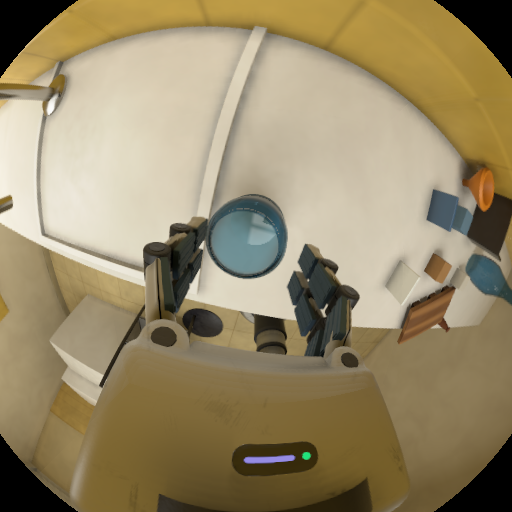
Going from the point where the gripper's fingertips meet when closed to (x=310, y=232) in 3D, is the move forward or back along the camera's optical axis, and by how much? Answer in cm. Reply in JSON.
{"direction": "forward", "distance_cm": 15.4}

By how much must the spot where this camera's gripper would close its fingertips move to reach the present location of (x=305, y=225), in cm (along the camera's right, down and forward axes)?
(8.5, -5.6, 14.8)

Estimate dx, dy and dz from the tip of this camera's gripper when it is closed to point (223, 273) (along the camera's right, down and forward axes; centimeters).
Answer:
(-5.5, 2.5, 18.8)

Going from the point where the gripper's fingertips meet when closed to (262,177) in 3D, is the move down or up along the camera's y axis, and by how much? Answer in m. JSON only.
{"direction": "up", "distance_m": 0.123}

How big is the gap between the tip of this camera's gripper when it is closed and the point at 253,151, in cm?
18.5

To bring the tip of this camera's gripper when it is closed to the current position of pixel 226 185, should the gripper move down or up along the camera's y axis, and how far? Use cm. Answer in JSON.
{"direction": "up", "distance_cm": 11.3}

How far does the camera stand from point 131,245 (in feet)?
1.009

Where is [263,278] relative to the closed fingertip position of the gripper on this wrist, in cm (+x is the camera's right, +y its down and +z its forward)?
(1.8, 3.5, 19.3)

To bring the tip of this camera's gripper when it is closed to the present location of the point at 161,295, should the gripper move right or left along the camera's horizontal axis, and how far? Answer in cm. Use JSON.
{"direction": "left", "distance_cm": 3.0}

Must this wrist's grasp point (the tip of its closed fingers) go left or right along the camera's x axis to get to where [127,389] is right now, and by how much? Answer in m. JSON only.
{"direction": "left", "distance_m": 0.024}

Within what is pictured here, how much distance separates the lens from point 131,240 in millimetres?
303

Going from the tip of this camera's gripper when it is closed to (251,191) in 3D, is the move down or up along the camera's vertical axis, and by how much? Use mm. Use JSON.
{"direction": "up", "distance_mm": 104}

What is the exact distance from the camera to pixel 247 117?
0.722 feet

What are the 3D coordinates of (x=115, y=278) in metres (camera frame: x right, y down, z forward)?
(-1.335, 0.214, 1.429)

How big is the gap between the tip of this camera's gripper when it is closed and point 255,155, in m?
0.182

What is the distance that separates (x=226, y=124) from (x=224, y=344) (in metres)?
1.962

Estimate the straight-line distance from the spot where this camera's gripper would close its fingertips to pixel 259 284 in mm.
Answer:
205

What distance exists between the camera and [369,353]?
203.1 centimetres

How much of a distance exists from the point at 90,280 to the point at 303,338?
236.3 cm

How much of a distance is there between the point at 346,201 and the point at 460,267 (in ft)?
1.772
